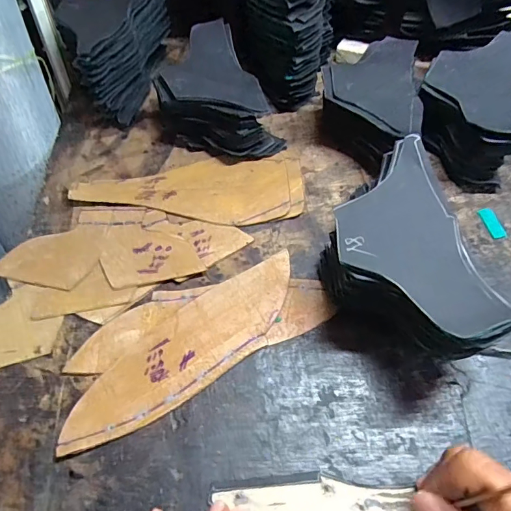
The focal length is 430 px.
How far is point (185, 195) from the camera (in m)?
0.40
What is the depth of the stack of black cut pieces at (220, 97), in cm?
43.6
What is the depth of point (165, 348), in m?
0.32
